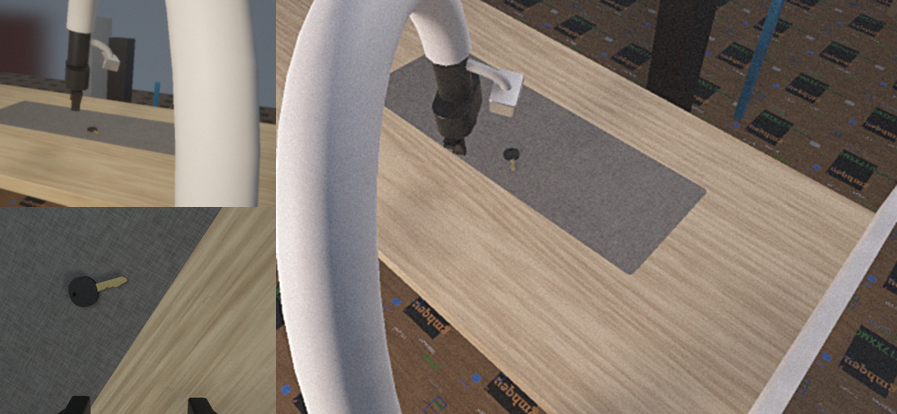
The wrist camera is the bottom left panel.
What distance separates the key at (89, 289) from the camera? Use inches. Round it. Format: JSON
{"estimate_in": 7}
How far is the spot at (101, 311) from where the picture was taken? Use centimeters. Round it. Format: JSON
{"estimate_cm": 19}
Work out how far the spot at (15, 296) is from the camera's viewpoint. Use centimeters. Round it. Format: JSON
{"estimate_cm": 20}
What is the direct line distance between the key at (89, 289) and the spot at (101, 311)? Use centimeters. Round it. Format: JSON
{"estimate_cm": 2}
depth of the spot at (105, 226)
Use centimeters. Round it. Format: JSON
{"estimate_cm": 18}
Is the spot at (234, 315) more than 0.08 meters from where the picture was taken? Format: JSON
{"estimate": true}
